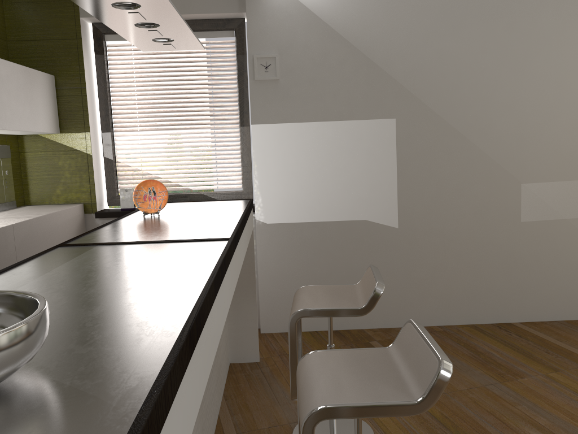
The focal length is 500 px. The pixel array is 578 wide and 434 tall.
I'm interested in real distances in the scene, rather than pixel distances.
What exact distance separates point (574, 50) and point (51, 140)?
13.2 ft

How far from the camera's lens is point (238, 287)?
11.1 feet

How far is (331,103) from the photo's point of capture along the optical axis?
377 centimetres

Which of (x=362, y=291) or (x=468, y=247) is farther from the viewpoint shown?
(x=468, y=247)

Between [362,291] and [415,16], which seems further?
[415,16]

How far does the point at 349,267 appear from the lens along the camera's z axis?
3.94 meters

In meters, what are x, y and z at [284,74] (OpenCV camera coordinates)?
(-0.03, -1.06, 3.73)

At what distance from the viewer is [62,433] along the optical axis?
610 millimetres

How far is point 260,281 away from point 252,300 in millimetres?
541

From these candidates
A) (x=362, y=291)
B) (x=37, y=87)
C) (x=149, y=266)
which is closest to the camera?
(x=149, y=266)

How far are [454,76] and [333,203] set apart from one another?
131cm

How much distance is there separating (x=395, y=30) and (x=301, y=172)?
4.12ft

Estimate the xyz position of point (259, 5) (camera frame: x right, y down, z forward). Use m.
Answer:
(-0.21, -1.55, 3.66)

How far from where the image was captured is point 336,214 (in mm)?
3885

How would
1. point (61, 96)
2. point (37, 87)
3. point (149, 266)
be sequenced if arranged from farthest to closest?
1. point (61, 96)
2. point (37, 87)
3. point (149, 266)

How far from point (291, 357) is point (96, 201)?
237cm

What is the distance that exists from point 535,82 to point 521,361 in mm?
2048

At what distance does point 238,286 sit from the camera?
3390 millimetres

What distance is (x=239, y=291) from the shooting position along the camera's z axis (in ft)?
11.1

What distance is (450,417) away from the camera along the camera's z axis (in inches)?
106

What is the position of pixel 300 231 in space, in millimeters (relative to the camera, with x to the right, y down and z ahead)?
(86, 116, 3895)

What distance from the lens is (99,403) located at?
681mm

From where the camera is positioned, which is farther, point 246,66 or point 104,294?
point 246,66
